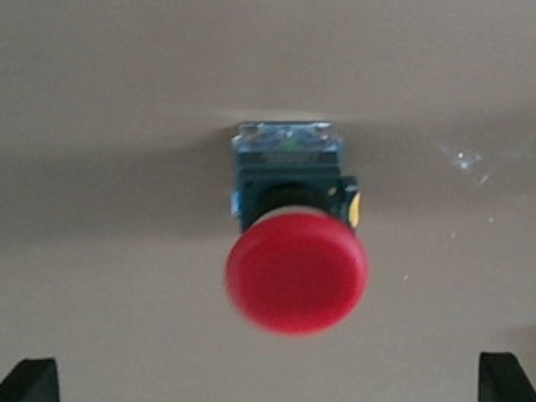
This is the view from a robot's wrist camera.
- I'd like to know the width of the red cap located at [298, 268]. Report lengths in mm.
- 37 millimeters
